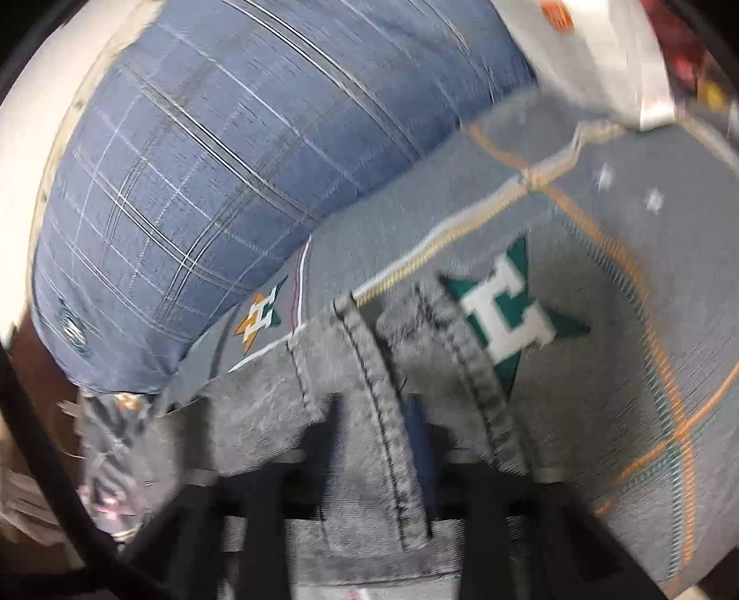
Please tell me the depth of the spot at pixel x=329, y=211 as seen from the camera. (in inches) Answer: 12.3 in or so.
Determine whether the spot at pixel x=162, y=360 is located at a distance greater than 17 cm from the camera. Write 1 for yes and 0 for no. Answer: 1
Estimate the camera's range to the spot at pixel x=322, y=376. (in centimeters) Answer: 16.5 cm from the camera.
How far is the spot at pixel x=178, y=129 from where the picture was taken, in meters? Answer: Maybe 0.211 m.
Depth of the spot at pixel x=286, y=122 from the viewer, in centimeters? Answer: It's roughly 23.6 cm from the lens.
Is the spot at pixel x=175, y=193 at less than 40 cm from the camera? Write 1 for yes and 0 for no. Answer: 1
